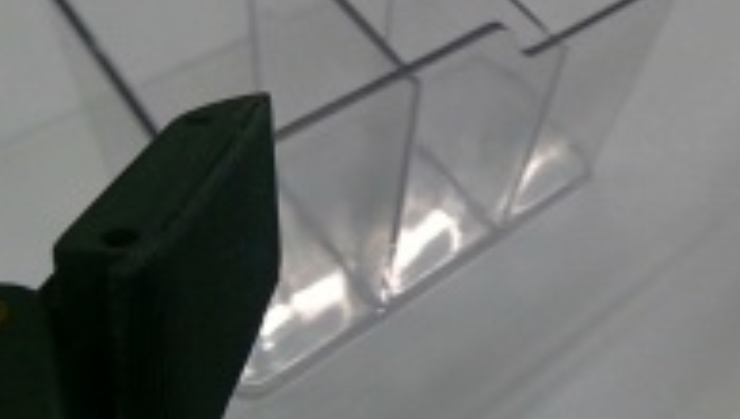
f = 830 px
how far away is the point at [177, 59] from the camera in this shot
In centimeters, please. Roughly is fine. 19 centimeters
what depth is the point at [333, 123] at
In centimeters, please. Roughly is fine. 14 centimeters
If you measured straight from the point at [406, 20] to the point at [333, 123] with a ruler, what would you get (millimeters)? 85 millimeters
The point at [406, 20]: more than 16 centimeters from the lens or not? Yes
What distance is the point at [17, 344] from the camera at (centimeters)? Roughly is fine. 7 centimeters
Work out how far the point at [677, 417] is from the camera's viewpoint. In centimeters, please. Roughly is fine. 21 centimeters
